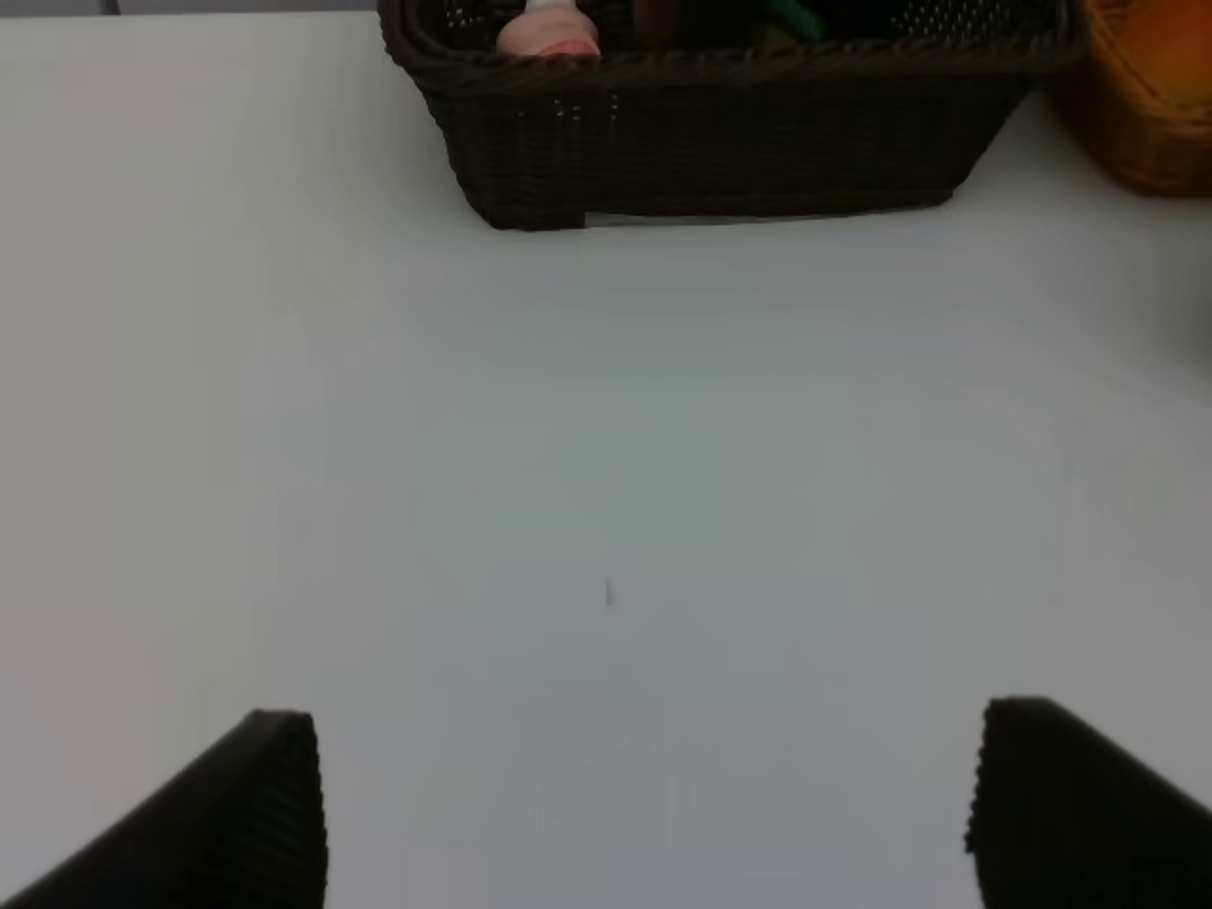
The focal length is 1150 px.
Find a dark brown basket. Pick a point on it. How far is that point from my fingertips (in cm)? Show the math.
Where the fingertips would meet: at (648, 740), depth: about 12.4 cm
Dark brown basket: at (720, 135), depth: about 50.9 cm
Forward = object depth - fingertip depth = 50.9 - 12.4 = 38.5 cm
Right of the fingertips: about 4.2 cm
Down from the fingertips: about -17.4 cm
Straight-line distance = sqrt(forward^2 + right^2 + down^2) = sqrt(38.5^2 + 4.2^2 + (-17.4)^2) = 42.5 cm
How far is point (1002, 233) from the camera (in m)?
0.588
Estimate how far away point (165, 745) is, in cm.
39.3
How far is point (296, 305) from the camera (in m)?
0.523
